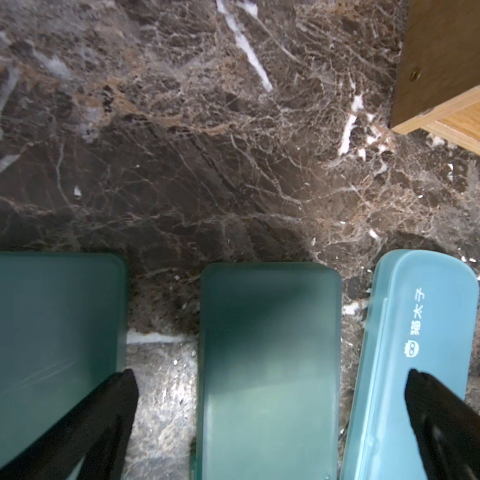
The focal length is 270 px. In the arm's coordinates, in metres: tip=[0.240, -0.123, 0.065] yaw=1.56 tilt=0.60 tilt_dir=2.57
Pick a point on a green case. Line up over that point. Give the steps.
Green case: pixel (271, 307)
Where the gripper would land: (256, 355)
Offset right in the picture ≈ 0.007 m
Offset up in the picture ≈ 0.019 m
Picture right, in the arm's axes = (cos(yaw), sin(yaw)) = (cos(1.56), sin(1.56)) = (0.011, 1.000)
Picture up, in the arm's axes = (-sin(yaw), cos(yaw)) = (-1.000, 0.011)
Move = offset right × picture right + offset up × picture up = 0.007 × (0.011, 1.000) + 0.019 × (-1.000, 0.011) = (-0.019, 0.007) m
Target = tip + move = (0.240, -0.123) + (-0.019, 0.007) = (0.221, -0.116) m
Length of the move = √((-0.019)² + 0.007²) = 0.02025 m
Already lined up (within 0.02 m)? 0.02025 ≥ 0.02, so no
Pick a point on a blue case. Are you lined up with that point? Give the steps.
Blue case: pixel (425, 289)
Where the gripper would land: (256, 355)
Offset right in the picture ≈ 0.107 m
Offset up in the picture ≈ 0.021 m
Picture right, in the arm's axes = (cos(yaw), sin(yaw)) = (cos(1.56), sin(1.56)) = (0.011, 1.000)
Picture up, in the arm's axes = (-sin(yaw), cos(yaw)) = (-1.000, 0.011)
Move = offset right × picture right + offset up × picture up = 0.107 × (0.011, 1.000) + 0.021 × (-1.000, 0.011) = (-0.020, 0.107) m
Target = tip + move = (0.240, -0.123) + (-0.020, 0.107) = (0.220, -0.016) m
Length of the move = √((-0.020)² + 0.107²) = 0.109 m
Lined up (within 0.02 m)? 0.109 ≥ 0.02, so no
